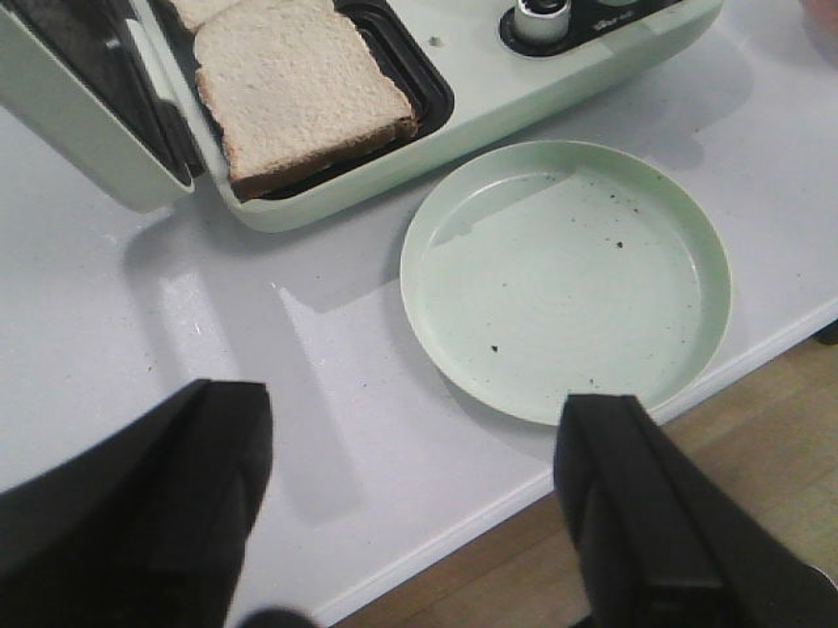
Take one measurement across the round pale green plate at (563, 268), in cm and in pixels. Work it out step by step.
True span ≈ 18.4 cm
Edge pixels: (405, 303), (725, 257)
Span in the image = √((725 − 405)² + (303 − 257)²) = 323 px
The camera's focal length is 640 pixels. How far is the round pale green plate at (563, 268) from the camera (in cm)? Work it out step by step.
Distance = focal length × true span ÷ span in the image = 640 × 18.4 ÷ 323 = 36.5 cm
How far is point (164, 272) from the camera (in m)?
0.405
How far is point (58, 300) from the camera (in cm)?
40.0
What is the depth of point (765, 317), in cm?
36.6
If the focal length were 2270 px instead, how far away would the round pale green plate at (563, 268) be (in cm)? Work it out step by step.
Distance = focal length × true span ÷ span in the image = 2270 × 18.4 ÷ 323 = 129.3 cm
